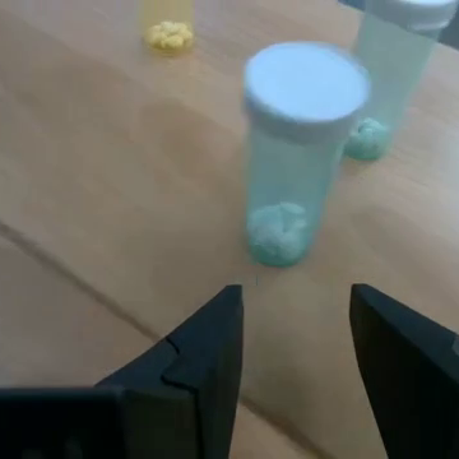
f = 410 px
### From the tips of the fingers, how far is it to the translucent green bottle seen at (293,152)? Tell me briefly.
The translucent green bottle seen at (293,152) lies roughly 4.0 cm from the fingertips.

